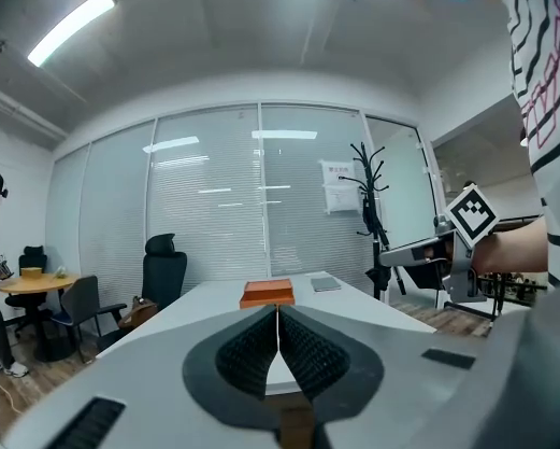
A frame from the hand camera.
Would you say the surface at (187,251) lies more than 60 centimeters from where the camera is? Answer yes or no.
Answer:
Yes.
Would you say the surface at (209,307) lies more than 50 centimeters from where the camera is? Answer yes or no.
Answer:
Yes.
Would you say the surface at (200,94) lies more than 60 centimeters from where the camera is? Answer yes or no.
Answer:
Yes.
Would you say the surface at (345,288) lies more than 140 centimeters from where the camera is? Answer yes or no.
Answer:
No.
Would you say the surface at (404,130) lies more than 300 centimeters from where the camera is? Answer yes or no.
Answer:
No.
